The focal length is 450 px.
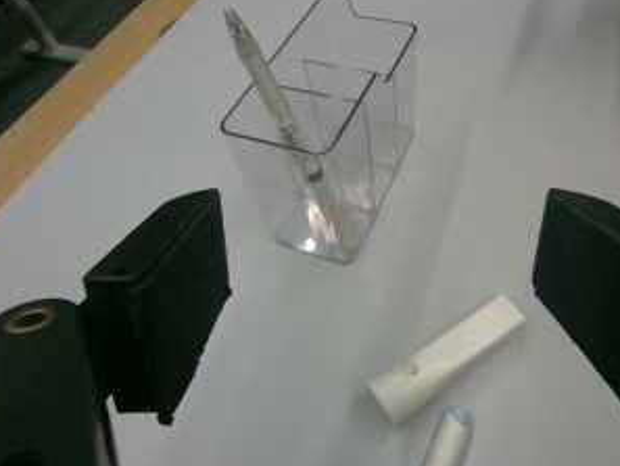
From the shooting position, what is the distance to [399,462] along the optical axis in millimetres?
219

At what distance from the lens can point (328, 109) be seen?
0.24 meters

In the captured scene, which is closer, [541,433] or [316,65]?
[541,433]

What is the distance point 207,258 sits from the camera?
0.318 ft

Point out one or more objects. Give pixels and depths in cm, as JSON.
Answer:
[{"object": "tube", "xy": [445, 358], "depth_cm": 22.2}, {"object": "organizer", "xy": [326, 166], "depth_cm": 21.1}]

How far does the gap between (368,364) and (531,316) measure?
0.10 meters

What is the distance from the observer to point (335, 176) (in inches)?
8.68

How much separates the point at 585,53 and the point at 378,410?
330 mm

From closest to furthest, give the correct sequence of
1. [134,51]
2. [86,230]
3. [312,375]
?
[312,375]
[86,230]
[134,51]

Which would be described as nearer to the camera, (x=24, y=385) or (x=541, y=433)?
(x=24, y=385)

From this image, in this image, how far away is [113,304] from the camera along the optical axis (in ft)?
0.24

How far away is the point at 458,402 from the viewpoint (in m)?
0.23

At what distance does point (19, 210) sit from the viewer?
1.220 ft

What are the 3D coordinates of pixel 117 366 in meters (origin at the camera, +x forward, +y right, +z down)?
(0.077, -0.031, 0.022)

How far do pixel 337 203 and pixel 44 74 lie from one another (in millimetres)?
1856

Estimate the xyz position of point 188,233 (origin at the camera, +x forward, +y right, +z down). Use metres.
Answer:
(0.089, -0.023, 0.000)

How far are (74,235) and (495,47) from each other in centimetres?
37.0

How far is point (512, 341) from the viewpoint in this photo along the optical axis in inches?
9.42
